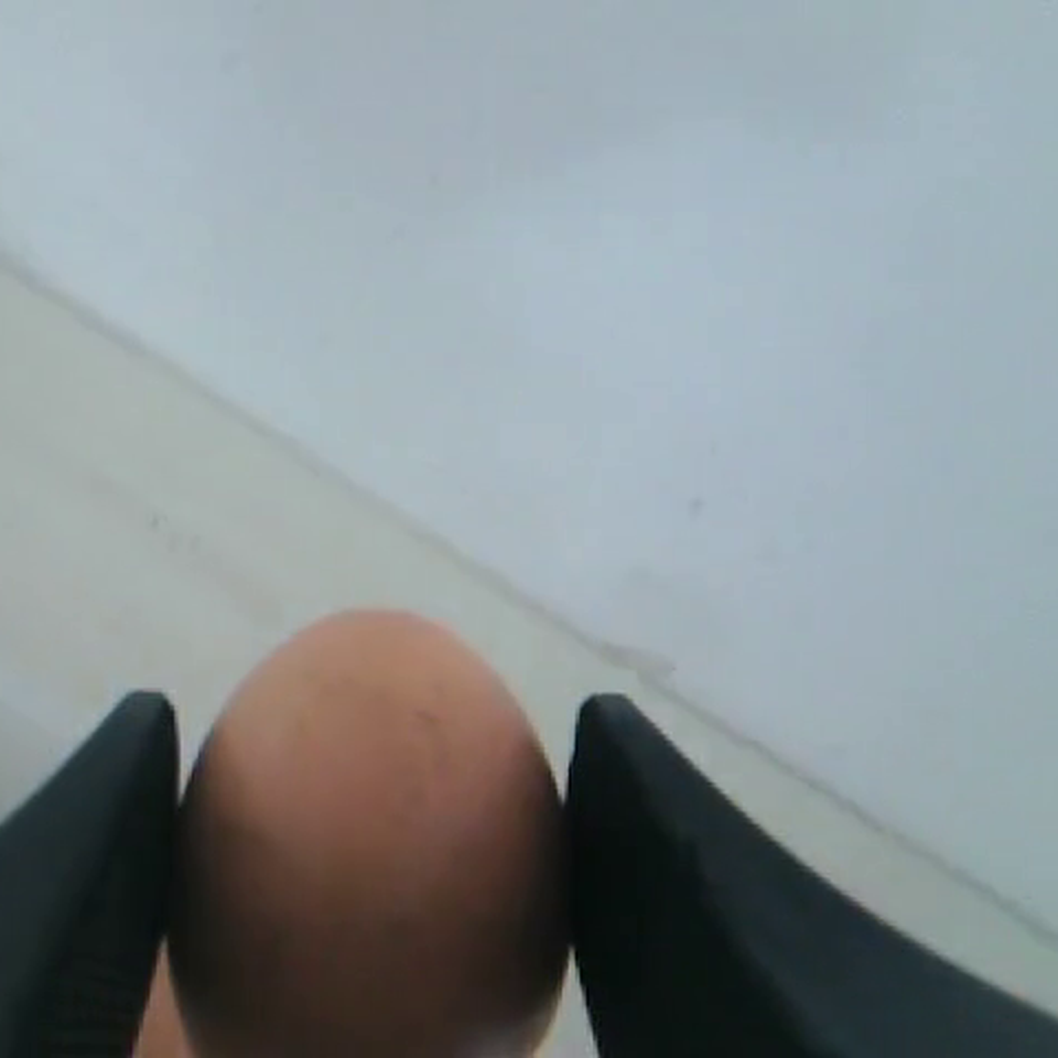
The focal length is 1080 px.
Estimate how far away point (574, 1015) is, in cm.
26.8
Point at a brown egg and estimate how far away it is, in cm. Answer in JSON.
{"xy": [373, 880], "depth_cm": 9.3}
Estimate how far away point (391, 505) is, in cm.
34.8
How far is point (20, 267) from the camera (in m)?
0.38
